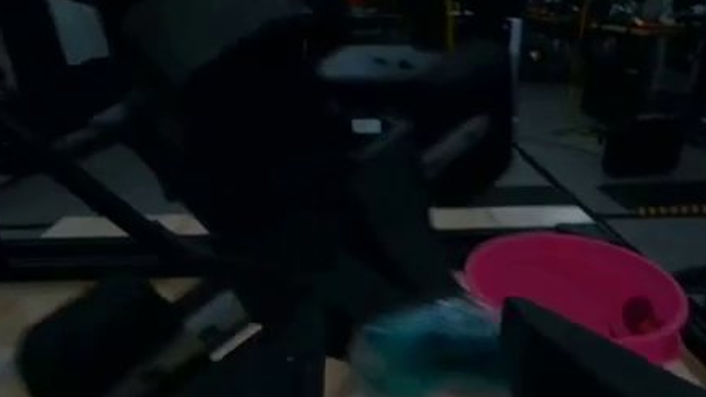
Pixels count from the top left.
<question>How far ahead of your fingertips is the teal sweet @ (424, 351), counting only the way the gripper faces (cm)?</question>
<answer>1.5</answer>
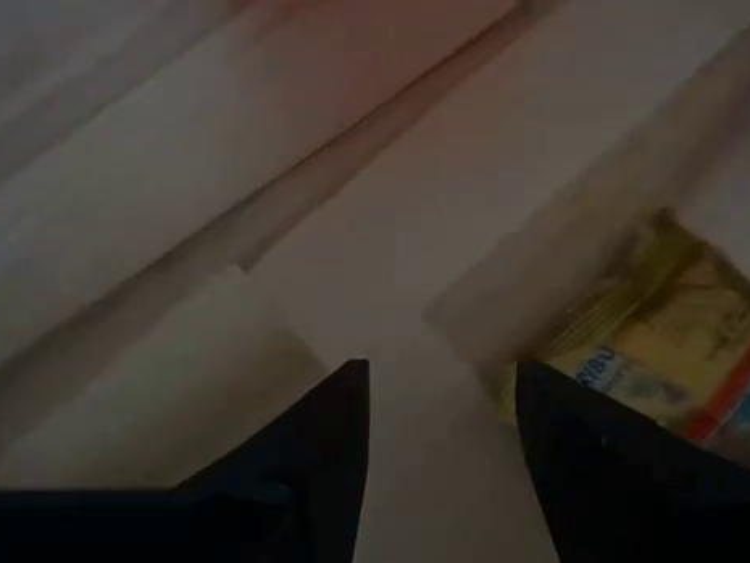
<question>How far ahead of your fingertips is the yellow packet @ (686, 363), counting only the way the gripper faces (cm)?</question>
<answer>2.2</answer>
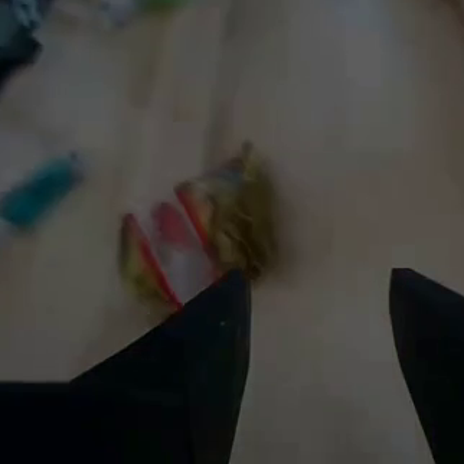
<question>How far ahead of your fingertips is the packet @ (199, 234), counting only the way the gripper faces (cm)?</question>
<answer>8.0</answer>
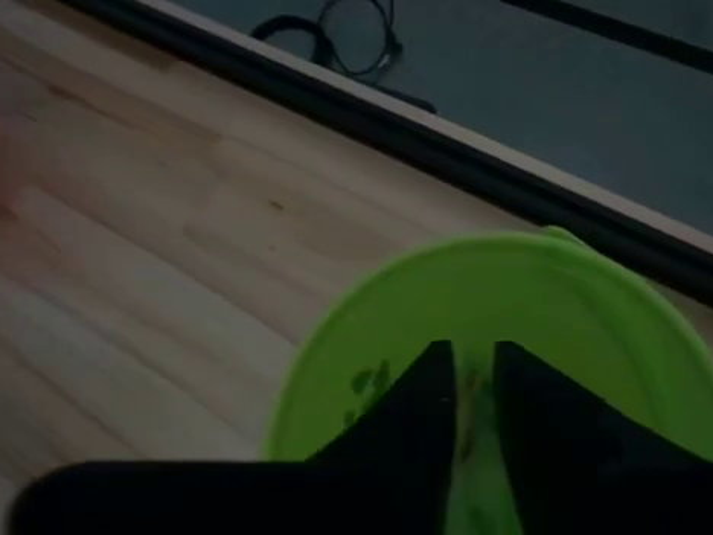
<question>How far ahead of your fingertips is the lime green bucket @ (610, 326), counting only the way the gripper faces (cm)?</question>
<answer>5.7</answer>
